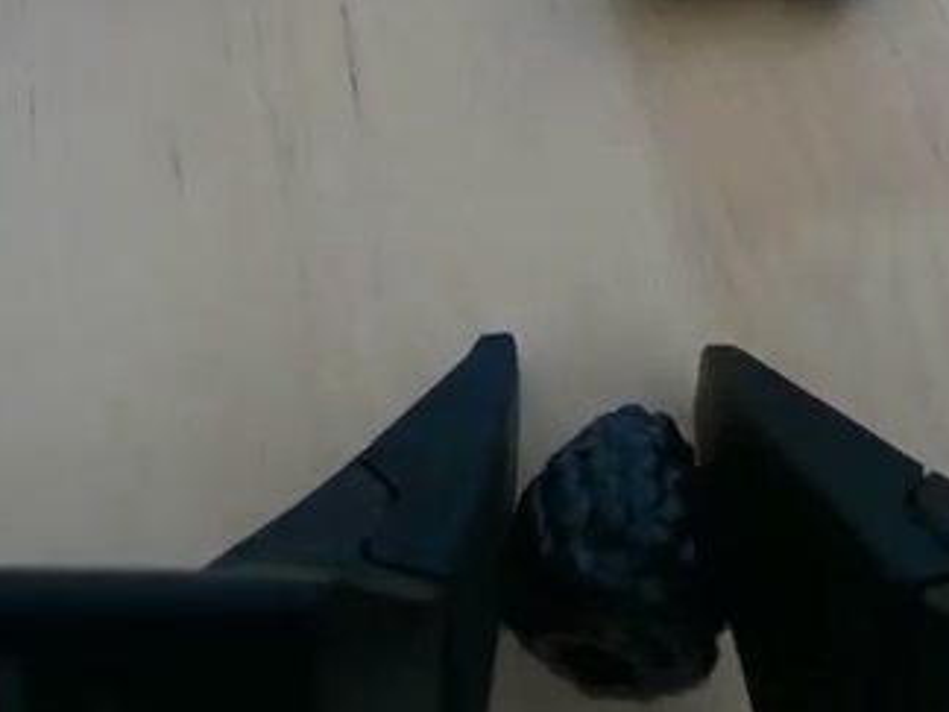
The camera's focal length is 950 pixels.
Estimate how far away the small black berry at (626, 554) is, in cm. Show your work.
Physical size ≈ 1.7 cm
Opposite edges: (506, 577), (699, 541)
Size in the image = √((699 − 506)² + (577 − 541)²) = 196 px
Depth = focal length × physical size / size in the image = 950 × 1.7 / 196 = 8.2 cm
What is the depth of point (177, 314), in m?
0.108
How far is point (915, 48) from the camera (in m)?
0.126
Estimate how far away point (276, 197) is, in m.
0.113
